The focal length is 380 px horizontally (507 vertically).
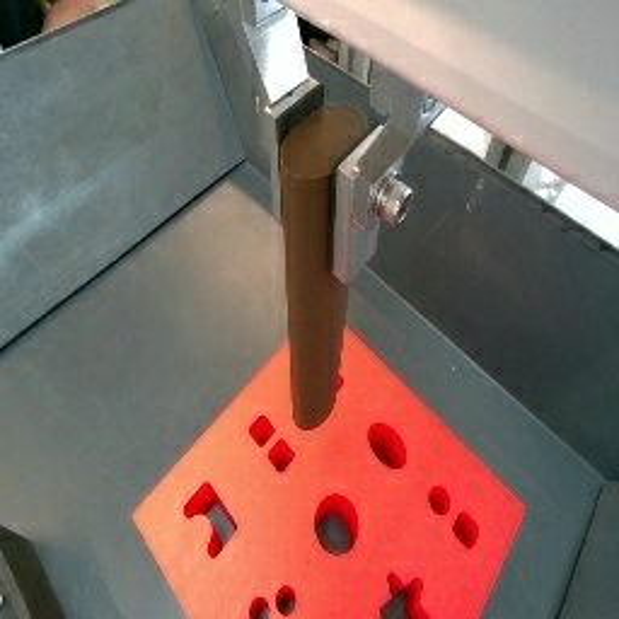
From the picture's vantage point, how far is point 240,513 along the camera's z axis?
12.01 inches

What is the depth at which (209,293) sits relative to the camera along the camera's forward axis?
1.530ft

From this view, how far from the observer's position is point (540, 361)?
381mm

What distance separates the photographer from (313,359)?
178 millimetres

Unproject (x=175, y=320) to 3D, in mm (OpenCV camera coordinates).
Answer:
(-151, 10, 447)

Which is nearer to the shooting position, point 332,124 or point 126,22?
point 332,124

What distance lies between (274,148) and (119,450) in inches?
13.28

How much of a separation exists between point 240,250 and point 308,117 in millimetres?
377

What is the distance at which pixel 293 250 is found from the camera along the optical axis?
0.138 m

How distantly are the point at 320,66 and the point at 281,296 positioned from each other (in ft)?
0.668

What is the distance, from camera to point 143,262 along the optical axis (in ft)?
1.599

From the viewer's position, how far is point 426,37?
0.073 metres

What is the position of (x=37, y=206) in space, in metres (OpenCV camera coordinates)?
(-0.298, -0.087, 0.420)

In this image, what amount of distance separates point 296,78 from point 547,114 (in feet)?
0.273

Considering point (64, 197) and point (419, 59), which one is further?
point (64, 197)

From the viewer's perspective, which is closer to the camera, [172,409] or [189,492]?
[189,492]

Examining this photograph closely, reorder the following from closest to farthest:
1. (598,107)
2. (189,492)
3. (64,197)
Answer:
(598,107) < (189,492) < (64,197)

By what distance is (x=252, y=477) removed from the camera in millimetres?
318

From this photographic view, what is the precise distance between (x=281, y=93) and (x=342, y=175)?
0.101 ft

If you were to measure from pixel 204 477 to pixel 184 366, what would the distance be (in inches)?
5.05

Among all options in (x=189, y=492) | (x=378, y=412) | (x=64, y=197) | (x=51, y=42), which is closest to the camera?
(x=189, y=492)

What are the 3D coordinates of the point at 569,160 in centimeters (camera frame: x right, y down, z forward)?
(4.6, -1.9, 6.4)

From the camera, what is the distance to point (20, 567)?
0.290 m
